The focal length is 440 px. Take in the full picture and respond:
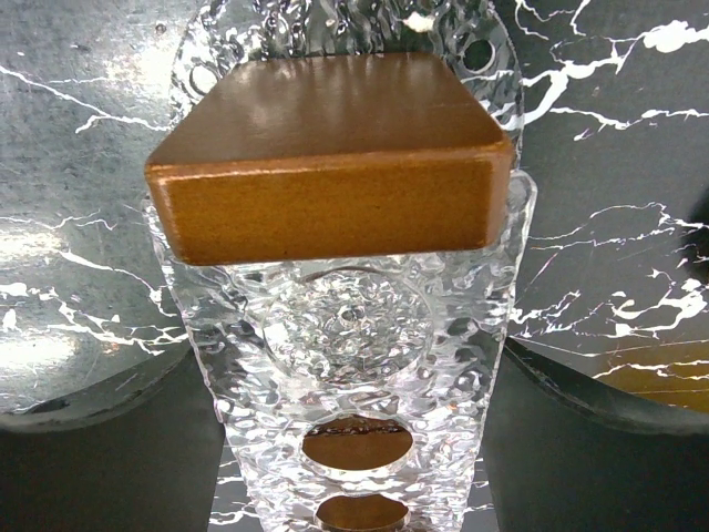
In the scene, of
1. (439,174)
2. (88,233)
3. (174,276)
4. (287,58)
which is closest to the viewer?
(439,174)

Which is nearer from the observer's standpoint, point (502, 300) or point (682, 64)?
point (502, 300)

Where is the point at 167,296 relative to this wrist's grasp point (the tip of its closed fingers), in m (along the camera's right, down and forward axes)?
(-0.081, -0.008, 0.038)

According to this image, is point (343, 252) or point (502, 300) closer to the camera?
point (343, 252)

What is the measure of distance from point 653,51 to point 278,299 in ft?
0.446

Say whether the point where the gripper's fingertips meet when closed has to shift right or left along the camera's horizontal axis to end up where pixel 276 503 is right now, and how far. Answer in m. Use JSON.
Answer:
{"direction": "left", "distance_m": 0.027}

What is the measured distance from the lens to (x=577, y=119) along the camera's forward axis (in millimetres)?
144

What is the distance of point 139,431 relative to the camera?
76 millimetres

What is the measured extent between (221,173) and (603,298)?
0.184 metres

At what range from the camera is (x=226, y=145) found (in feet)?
0.232

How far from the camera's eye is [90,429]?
0.204 ft

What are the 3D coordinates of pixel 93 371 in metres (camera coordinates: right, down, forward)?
(-0.134, 0.051, 0.216)

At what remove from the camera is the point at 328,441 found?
0.418 ft

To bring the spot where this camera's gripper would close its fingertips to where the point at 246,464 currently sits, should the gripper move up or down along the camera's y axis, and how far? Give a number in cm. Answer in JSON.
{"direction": "down", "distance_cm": 4.0}

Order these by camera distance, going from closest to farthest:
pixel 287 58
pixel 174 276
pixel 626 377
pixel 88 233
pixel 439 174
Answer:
pixel 439 174 → pixel 174 276 → pixel 287 58 → pixel 88 233 → pixel 626 377

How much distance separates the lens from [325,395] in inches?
4.51

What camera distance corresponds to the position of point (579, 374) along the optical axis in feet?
0.305

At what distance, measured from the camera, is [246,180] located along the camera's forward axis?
6.5 centimetres

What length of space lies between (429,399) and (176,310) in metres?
0.127

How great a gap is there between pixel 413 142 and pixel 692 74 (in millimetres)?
126

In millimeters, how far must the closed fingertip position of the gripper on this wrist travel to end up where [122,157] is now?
100

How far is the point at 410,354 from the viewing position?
0.349 ft

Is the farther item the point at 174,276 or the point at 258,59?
the point at 258,59

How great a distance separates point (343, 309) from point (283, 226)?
0.106ft

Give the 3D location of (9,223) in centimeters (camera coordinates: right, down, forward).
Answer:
(-13.4, -1.8, 16.5)

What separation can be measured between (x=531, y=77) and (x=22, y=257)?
20.2 centimetres

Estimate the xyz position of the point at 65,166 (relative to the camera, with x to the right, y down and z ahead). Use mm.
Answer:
(-103, -37, 151)
